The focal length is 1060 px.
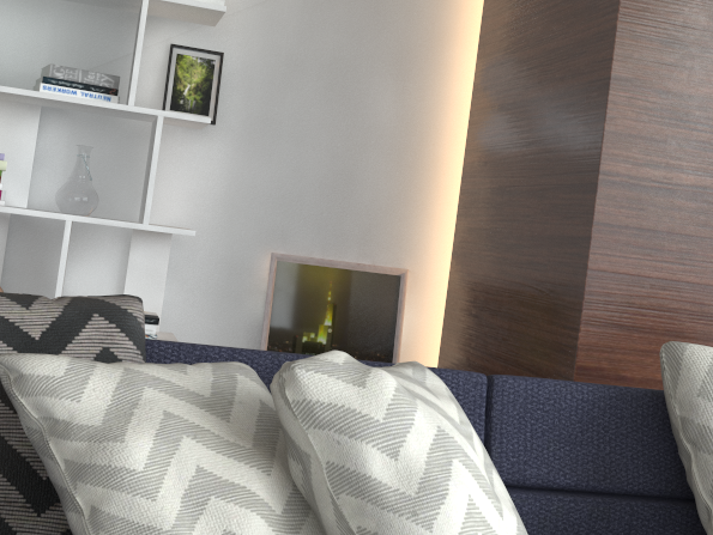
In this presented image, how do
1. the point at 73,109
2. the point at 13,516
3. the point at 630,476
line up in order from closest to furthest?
the point at 13,516 → the point at 630,476 → the point at 73,109

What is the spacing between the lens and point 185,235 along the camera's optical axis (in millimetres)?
3314

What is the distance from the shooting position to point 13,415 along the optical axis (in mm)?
1271

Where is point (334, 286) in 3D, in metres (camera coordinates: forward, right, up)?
(3.75, -0.08, -0.07)

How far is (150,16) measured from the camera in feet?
11.6

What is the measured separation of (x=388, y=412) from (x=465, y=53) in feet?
8.98

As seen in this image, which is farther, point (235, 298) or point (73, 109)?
point (235, 298)

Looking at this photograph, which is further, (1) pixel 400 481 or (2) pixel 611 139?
(2) pixel 611 139

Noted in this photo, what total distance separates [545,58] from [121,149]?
1.44 metres

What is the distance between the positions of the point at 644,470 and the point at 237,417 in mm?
712

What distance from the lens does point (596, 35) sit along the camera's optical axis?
281 cm

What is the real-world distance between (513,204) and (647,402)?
1576mm

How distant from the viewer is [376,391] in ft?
4.27

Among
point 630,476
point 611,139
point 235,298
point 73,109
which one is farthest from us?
point 235,298

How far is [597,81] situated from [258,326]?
1.52 m

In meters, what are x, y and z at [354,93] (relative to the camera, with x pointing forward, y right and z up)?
(3.74, -0.01, 0.62)

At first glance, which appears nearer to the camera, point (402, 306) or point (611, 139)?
point (611, 139)

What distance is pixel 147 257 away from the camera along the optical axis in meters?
3.56

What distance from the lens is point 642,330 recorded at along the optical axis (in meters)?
2.78

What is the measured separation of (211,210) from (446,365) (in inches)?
38.1

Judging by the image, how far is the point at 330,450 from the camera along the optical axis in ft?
4.10

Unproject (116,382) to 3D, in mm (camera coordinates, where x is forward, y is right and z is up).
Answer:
(1256, -281, -134)

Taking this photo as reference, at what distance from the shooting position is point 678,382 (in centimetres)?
165
